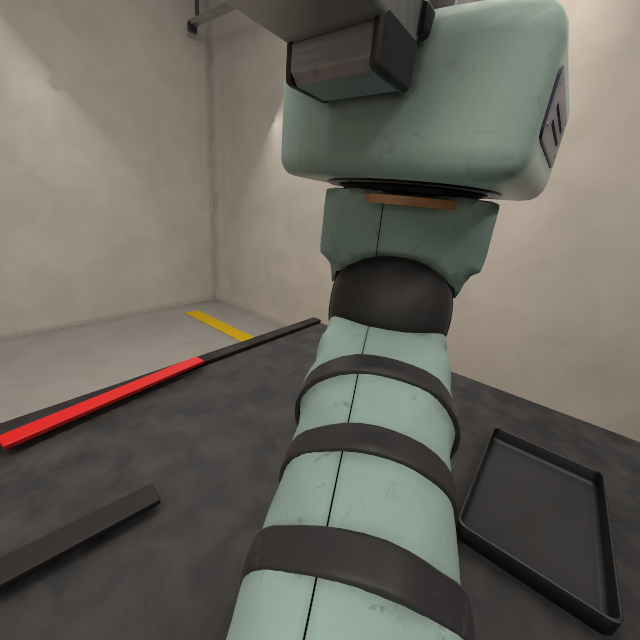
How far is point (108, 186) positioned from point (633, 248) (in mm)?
3400

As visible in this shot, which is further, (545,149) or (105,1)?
(105,1)

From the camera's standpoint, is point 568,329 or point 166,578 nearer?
point 166,578

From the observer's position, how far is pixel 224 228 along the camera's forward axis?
3.20m

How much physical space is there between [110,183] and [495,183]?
121.91 inches

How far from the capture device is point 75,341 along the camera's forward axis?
7.607ft

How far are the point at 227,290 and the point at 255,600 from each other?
3479 millimetres

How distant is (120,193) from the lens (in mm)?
2553

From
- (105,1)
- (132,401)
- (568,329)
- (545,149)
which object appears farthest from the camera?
(105,1)

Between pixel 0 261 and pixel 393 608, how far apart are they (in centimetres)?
305.2

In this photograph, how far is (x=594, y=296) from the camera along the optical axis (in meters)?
1.52

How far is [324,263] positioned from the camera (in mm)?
2498

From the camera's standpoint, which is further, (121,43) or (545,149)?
(121,43)

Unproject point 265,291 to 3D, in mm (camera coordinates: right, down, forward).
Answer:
(-537, -281, 3021)

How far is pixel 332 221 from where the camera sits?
249 mm

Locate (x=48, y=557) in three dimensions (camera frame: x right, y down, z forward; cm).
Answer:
(-24.3, 21.3, 27.5)

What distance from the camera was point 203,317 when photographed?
2.98m

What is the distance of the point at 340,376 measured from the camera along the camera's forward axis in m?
0.18

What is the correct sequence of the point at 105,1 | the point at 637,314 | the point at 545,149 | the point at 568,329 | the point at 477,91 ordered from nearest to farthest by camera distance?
the point at 477,91, the point at 545,149, the point at 637,314, the point at 568,329, the point at 105,1

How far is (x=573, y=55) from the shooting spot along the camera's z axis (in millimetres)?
1379

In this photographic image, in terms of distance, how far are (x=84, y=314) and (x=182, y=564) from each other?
2978 mm

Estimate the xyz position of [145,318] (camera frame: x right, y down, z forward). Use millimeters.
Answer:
(-1621, -14, 2849)

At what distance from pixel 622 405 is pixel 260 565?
83.83 inches
